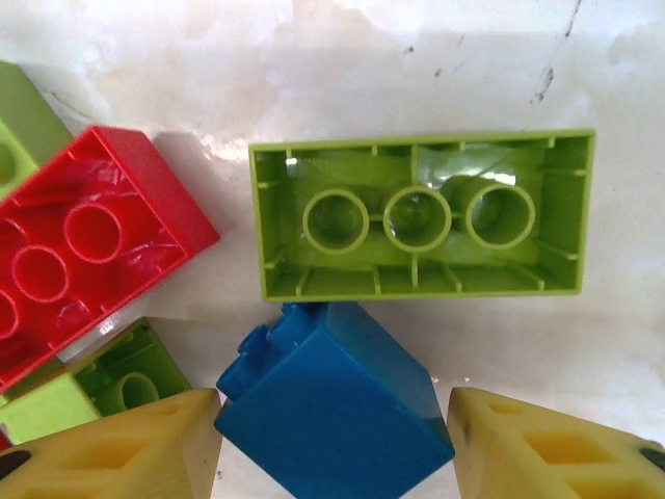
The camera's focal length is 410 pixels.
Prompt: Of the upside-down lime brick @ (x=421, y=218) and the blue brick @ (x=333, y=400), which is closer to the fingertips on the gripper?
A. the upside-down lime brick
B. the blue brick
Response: B

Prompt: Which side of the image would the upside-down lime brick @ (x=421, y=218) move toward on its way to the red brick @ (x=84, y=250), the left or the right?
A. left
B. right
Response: A

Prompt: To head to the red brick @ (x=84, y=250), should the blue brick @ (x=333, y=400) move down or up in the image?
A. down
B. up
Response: B

